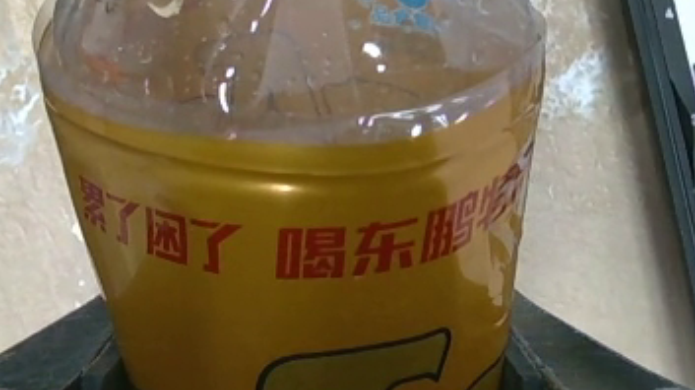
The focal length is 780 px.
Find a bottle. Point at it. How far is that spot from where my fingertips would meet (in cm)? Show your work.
Where the fingertips would meet: at (315, 257), depth: about 14.9 cm
Bottle: at (292, 38), depth: about 6.8 cm
Forward = object depth - fingertip depth = 6.8 - 14.9 = -8.1 cm
Right of the fingertips: about -0.1 cm
Down from the fingertips: about -2.9 cm
Distance = sqrt(forward^2 + right^2 + down^2) = sqrt((-8.1)^2 + (-0.1)^2 + (-2.9)^2) = 8.6 cm
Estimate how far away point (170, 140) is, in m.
0.068
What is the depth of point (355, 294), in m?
0.072
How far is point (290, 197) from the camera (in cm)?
6.7
